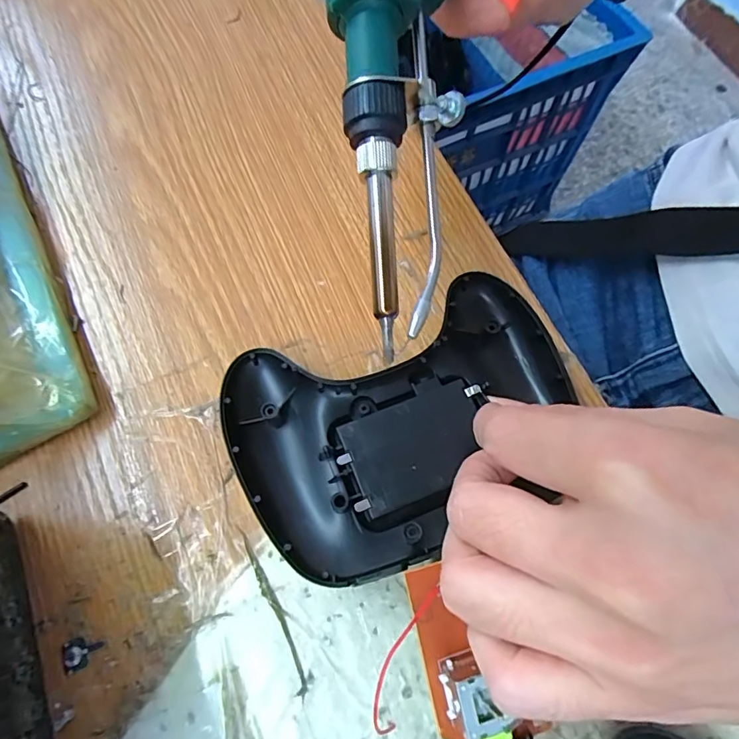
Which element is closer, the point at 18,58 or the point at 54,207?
the point at 54,207

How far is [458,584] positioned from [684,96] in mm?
1617

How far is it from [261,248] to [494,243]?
0.11m

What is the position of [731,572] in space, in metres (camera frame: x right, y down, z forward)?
(0.066, 0.037, 0.088)

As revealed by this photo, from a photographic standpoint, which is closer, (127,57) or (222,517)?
(222,517)

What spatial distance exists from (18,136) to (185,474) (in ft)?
0.67

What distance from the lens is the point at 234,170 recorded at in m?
0.24

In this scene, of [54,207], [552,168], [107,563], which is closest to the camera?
[107,563]

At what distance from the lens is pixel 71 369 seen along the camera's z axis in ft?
0.61

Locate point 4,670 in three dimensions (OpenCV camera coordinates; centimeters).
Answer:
(-11.9, 9.8, 15.7)

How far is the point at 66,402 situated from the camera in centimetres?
17.9

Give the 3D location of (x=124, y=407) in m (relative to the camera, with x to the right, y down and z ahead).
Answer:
(-0.098, 0.015, 0.193)

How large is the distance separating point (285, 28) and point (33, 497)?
0.28 m

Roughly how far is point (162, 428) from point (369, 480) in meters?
0.09

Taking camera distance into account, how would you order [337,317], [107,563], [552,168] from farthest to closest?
[552,168] > [337,317] > [107,563]

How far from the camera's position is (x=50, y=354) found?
0.608 ft

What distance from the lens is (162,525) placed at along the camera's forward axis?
0.579ft

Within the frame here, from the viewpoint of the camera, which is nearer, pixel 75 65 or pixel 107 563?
pixel 107 563

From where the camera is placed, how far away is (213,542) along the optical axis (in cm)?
17.4

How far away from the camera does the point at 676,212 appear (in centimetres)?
26.3

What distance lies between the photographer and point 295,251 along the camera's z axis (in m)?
0.22

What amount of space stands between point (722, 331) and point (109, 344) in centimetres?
27.9

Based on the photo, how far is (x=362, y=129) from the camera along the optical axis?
0.14 m
